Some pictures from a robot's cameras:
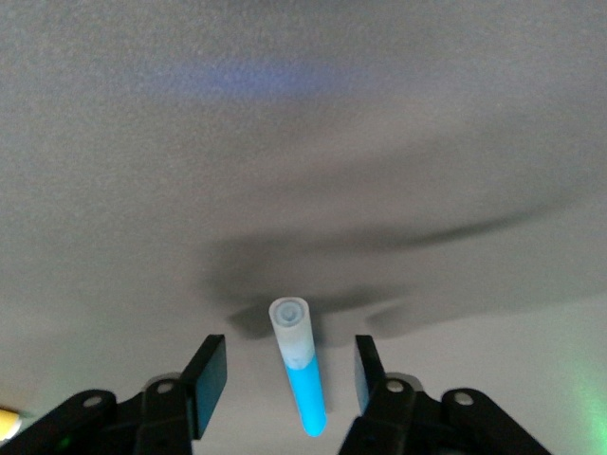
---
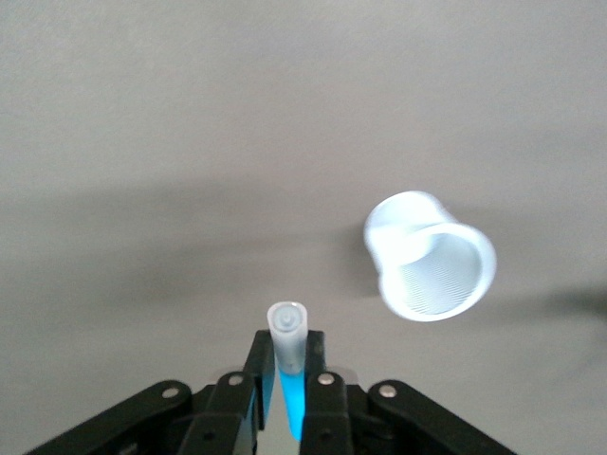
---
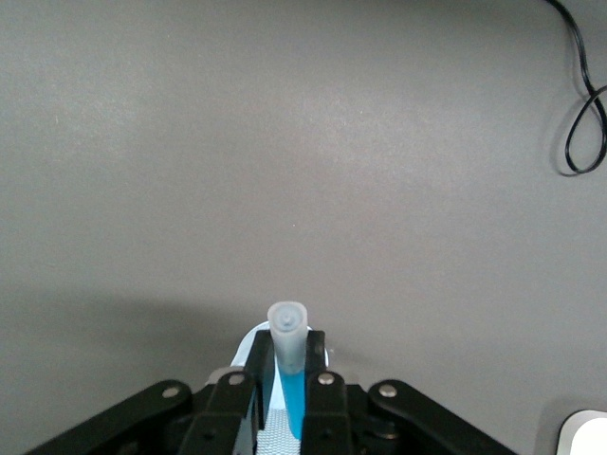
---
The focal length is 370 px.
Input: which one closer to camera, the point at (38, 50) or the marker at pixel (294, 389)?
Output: the marker at pixel (294, 389)
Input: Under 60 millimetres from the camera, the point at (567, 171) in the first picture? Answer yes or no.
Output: no
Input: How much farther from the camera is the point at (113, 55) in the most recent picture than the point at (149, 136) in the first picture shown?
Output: 215 millimetres
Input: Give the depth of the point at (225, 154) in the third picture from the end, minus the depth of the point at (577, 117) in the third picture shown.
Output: -233 millimetres
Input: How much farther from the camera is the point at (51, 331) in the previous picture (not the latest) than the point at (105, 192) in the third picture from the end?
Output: 297 millimetres
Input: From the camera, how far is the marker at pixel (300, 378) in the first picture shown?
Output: roughly 162 millimetres
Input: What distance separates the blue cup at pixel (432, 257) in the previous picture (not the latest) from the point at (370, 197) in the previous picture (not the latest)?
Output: roughly 94 millimetres
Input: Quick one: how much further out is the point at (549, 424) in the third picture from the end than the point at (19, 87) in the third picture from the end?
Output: roughly 175 millimetres
